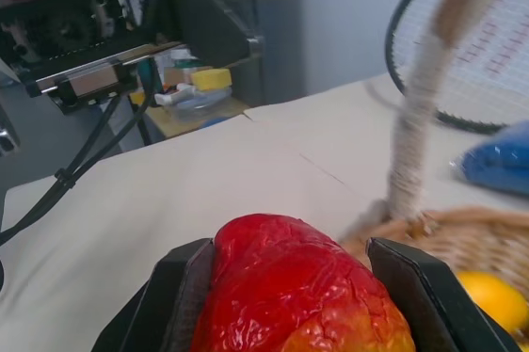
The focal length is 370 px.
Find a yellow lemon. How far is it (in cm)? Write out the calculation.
Location: (500, 300)
Opposite edges: (468, 271), (527, 324)
Span in pixels = √((527 − 468)² + (324 − 271)²) = 79 px
Actual span ≈ 4.5 cm
Depth = focal length × actual span / span in pixels = 370 × 4.5 / 79 = 21.1 cm
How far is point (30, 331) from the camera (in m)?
0.306
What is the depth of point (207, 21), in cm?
13.0
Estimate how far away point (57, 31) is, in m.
0.142
